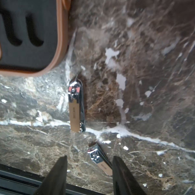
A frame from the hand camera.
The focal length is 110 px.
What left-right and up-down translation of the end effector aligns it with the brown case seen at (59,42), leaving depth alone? You'd go 21 mm to the left and 88 mm up.
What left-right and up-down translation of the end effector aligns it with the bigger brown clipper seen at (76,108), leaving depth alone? You'd go 13 mm to the left and 34 mm up.
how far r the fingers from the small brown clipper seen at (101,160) Looks like 40 mm.
